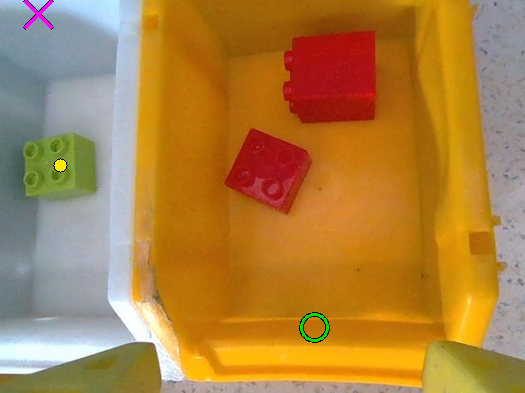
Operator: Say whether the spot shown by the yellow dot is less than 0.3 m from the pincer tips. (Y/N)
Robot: Y.
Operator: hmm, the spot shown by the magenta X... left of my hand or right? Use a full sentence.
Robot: To line up with the spot shown by the magenta X, the gripper must shift left.
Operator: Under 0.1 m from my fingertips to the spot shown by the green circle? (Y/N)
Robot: Y.
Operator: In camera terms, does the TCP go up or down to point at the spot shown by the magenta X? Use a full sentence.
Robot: In the wrist camera image, pointing straight at the spot shown by the magenta X requires the gripper to move up.
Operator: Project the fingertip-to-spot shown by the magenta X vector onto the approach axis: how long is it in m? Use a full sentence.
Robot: The axial distance from the jaws to the spot shown by the magenta X is 0.144 m.
